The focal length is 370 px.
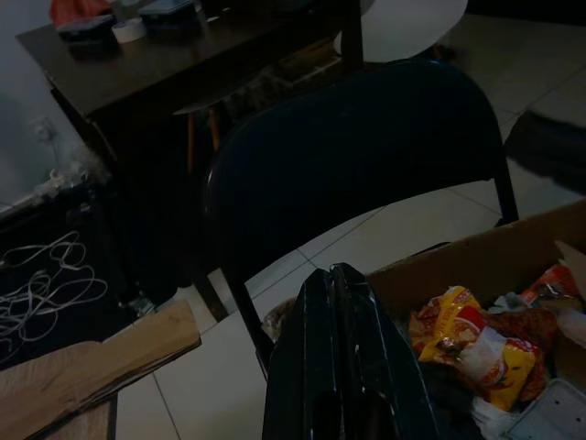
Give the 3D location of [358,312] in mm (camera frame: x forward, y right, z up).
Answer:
(80, 13, -20)

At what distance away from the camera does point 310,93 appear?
0.459 m

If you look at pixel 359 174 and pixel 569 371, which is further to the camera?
pixel 359 174

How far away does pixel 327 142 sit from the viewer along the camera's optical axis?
0.464 m

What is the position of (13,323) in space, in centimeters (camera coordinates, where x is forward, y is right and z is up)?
(116.9, -89.9, -32.5)

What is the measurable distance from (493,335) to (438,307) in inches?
3.19

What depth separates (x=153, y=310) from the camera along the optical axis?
109.7 cm

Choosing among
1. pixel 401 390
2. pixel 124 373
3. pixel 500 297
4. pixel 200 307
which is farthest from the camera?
pixel 200 307

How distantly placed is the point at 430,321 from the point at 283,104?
0.310 metres

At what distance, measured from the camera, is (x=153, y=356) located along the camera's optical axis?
237 millimetres

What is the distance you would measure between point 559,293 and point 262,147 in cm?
41.2

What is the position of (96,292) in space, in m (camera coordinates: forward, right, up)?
(1.203, -0.654, -0.236)

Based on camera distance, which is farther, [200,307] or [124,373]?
[200,307]

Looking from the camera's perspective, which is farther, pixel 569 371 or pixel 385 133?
pixel 385 133

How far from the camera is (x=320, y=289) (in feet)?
0.308

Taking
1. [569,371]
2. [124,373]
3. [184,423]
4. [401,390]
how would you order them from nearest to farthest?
1. [401,390]
2. [124,373]
3. [569,371]
4. [184,423]

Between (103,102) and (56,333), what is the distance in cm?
82.1

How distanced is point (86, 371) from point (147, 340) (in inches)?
1.66

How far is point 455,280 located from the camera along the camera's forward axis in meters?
0.468

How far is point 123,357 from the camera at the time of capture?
24.1cm

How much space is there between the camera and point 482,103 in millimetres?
495

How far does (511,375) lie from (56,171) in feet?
5.237

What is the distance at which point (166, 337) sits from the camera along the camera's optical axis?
0.804 feet
